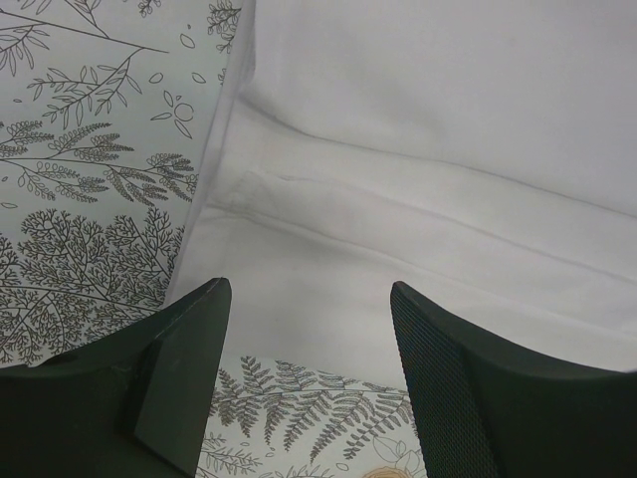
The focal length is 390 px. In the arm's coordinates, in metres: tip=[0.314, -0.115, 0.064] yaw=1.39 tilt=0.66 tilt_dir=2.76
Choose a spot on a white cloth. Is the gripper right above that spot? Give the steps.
White cloth: at (439, 146)
Where the gripper would land: (293, 255)
Error right in the image ≈ 0.072 m
Error up in the image ≈ 0.054 m
Image right, in the arm's axes = (cos(yaw), sin(yaw)) = (cos(1.39), sin(1.39)) = (0.180, 0.984)
Image up, in the arm's axes = (-sin(yaw), cos(yaw)) = (-0.984, 0.180)
Move = error right * image right + error up * image up = 0.072 * (0.180, 0.984) + 0.054 * (-0.984, 0.180) = (-0.040, 0.081) m
Target = tip + move = (0.314, -0.115) + (-0.040, 0.081) = (0.274, -0.034) m
Length of the move = sqrt((-0.040)^2 + 0.081^2) = 0.090 m
Lined up (within 0.02 m)? 0.090 >= 0.02, so no
